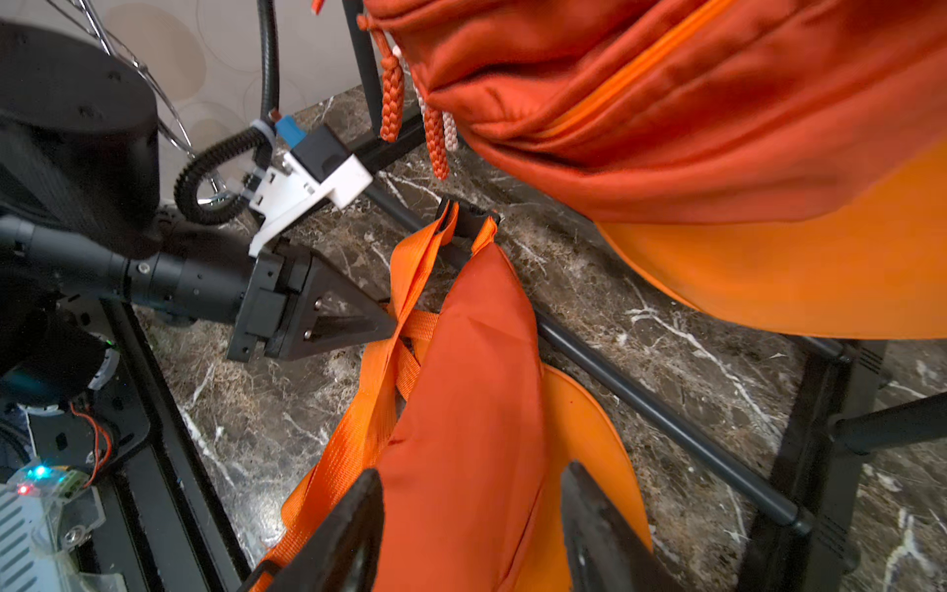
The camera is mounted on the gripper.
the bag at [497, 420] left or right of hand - right
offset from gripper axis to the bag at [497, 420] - 0.017m to the right / 0.091m down
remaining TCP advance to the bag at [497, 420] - 0.110m
